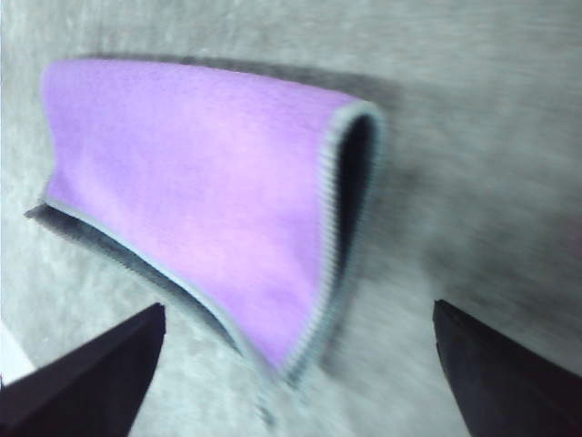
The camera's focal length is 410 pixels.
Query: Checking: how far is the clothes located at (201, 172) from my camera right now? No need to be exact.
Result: I'd say 0.19 meters.
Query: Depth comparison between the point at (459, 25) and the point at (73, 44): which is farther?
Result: The point at (73, 44), it's more distant.
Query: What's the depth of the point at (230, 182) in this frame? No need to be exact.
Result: Around 0.18 meters.
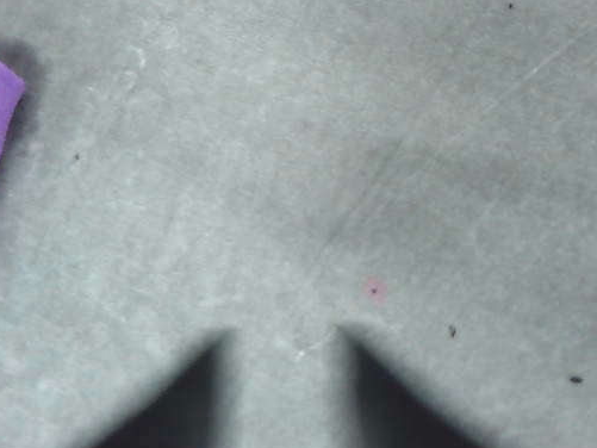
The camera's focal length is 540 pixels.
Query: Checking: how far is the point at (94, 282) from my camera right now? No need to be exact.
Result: I'd say 0.25 meters.
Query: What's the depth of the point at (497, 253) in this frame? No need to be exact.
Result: Around 0.24 meters.
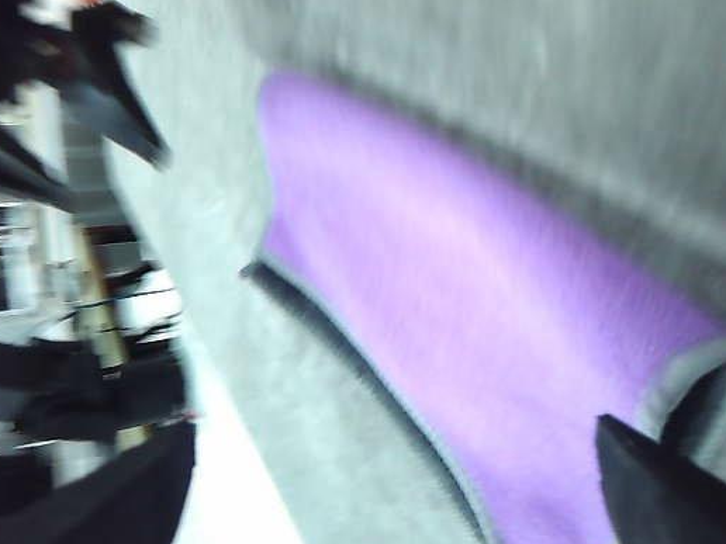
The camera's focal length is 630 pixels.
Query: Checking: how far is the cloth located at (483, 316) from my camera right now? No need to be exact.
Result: I'd say 0.20 meters.
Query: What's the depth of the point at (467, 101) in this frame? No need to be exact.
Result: Around 0.21 meters.
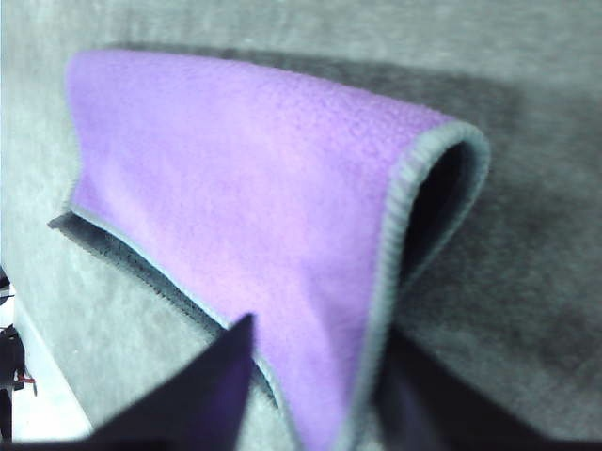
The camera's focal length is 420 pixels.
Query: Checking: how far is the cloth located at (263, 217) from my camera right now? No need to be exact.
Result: I'd say 0.15 meters.
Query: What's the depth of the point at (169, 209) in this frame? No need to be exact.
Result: Around 0.20 meters.
